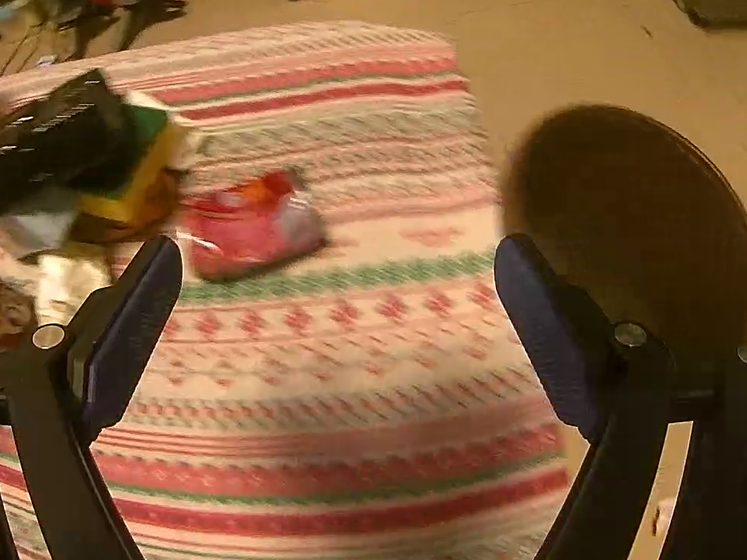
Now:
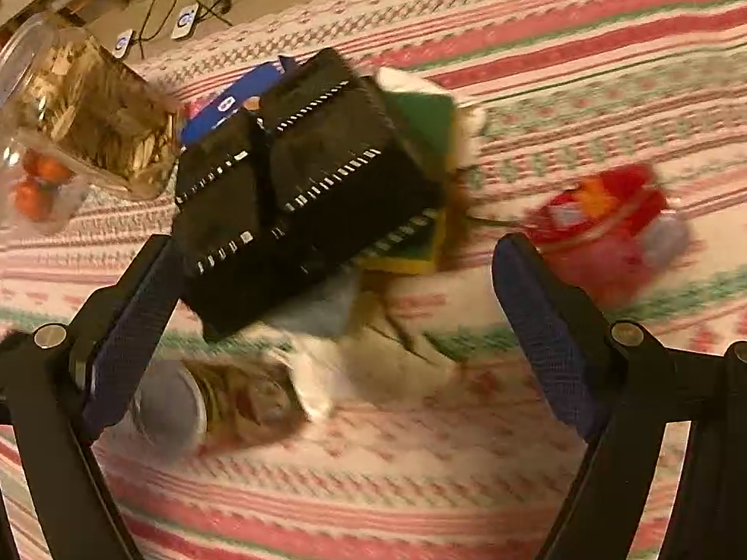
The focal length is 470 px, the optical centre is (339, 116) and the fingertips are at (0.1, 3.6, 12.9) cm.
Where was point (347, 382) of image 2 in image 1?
[62, 291]
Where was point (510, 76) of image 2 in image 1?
[235, 115]
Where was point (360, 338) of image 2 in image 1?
[78, 266]
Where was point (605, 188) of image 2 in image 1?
[265, 185]
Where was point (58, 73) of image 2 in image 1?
out of view
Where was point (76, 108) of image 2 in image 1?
out of view
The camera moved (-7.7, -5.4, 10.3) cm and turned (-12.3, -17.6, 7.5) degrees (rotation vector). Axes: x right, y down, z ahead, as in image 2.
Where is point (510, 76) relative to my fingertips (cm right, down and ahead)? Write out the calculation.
In image 1: (235, 115)
Lens distortion: too large to triangulate
Depth ≈ 26.8 cm
Right of the camera ≈ 10.3 cm
Down from the camera ≈ -2.4 cm
Offset = (right, down, depth) − fingertips = (10.3, -2.4, 26.8) − (0.1, 3.6, 12.9) = (10.2, -6.0, 13.9) cm
Would closing now pinch that exact spot? no
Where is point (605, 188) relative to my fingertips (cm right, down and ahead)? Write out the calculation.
In image 1: (265, 185)
Lens distortion: too large to triangulate
Depth ≈ 18.7 cm
Right of the camera ≈ 12.0 cm
Down from the camera ≈ 3.3 cm
Offset = (right, down, depth) − fingertips = (12.0, 3.3, 18.7) − (0.1, 3.6, 12.9) = (11.9, -0.3, 5.8) cm
Would closing now pinch that exact spot? no
